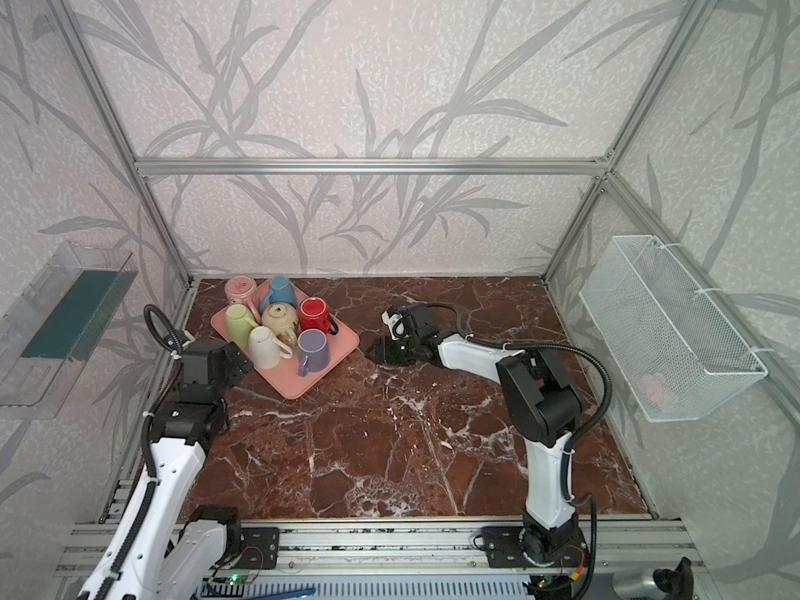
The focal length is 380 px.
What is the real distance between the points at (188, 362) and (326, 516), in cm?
46.0
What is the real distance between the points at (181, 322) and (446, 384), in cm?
79.8
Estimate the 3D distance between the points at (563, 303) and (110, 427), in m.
1.327
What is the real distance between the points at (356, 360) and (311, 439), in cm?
24.3
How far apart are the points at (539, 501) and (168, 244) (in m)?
1.118
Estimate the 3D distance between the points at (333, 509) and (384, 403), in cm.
26.9
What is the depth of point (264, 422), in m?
0.925
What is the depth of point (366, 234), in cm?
116.7
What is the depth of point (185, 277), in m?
1.244
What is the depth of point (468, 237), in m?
1.177
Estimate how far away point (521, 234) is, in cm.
117.1
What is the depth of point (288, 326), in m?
1.028
